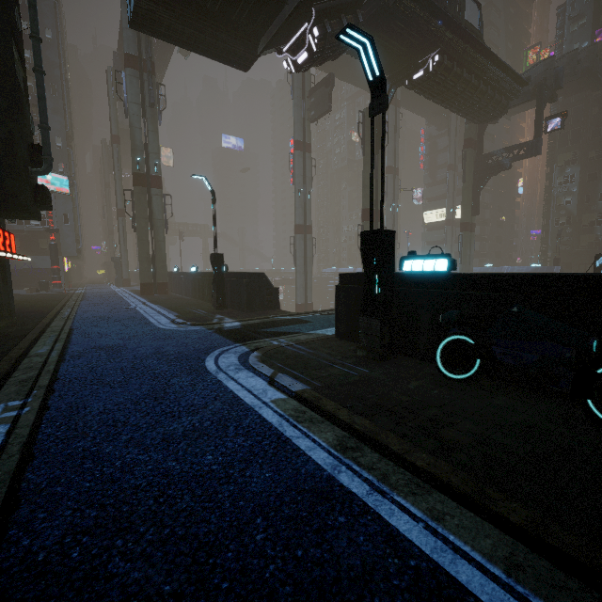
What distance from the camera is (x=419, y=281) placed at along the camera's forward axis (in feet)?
22.8

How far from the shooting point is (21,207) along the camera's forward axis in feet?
29.2

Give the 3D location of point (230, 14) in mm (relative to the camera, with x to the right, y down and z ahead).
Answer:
(-3301, -13493, 14180)

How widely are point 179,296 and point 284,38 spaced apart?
18606 mm

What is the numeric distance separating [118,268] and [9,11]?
35.0 meters

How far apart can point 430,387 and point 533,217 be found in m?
95.7

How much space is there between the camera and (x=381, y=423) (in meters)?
4.17

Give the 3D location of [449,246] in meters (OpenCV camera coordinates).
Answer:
(25.46, -9.29, 51.72)

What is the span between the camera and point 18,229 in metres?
35.3

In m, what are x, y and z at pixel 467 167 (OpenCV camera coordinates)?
(18.48, -14.73, 33.31)

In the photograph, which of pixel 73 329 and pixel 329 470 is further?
pixel 73 329

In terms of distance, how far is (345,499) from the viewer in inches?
111

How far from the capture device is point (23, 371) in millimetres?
6617

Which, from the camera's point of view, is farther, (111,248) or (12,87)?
(111,248)

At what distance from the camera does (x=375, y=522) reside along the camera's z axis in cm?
255

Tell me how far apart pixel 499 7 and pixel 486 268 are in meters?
48.2

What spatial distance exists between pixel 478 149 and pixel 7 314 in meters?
41.9

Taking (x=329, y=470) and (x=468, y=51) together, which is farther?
(x=468, y=51)

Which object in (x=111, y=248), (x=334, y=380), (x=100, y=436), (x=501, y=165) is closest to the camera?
(x=100, y=436)

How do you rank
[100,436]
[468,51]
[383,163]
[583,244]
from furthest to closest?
[583,244] > [468,51] > [383,163] > [100,436]

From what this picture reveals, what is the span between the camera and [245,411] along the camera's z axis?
4.58m

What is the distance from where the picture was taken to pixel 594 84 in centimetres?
3922

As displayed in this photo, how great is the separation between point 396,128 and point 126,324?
143 feet
